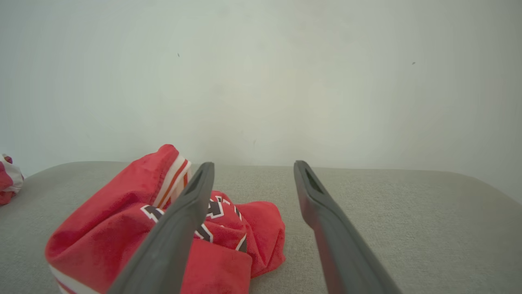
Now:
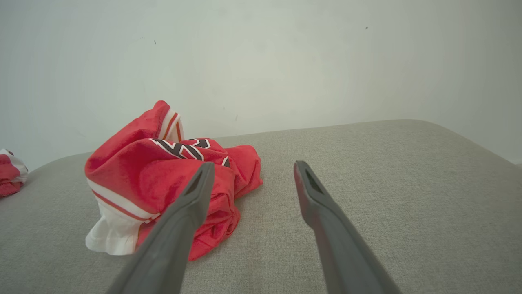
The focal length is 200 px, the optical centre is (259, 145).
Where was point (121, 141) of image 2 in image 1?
[103, 208]
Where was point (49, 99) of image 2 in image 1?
[63, 99]
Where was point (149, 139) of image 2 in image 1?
[142, 207]
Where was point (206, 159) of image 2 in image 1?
[215, 239]
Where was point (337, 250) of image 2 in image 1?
on the gripper
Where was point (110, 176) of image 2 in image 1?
[79, 264]
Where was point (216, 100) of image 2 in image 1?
[234, 121]
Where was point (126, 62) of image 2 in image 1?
[145, 71]
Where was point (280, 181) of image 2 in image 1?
[307, 257]
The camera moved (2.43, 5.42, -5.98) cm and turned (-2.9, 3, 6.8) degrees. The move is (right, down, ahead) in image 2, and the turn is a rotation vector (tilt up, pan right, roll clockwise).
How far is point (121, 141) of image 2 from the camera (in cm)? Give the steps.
In image 1: (103, 208)
Lens distortion: small
Without the rotation = (103, 208) rotated by (2.9, -3, -6.8) degrees = (97, 218)
Parallax in y = 218 - 141 = 77 px
Pixels from centre = 218 - 145 = 73 px
Depth = (focal length * move down - pixels from centre * move ahead) / parallax = (200 * 5.42 - 73 * (-5.98)) / 77 = (1084 - (-436.54)) / 77 = 1520.54 / 77 = 19.7 cm
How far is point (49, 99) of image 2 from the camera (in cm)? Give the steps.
In image 1: (63, 99)
Lens distortion: too large to triangulate
Depth by eye: about 64.1 cm
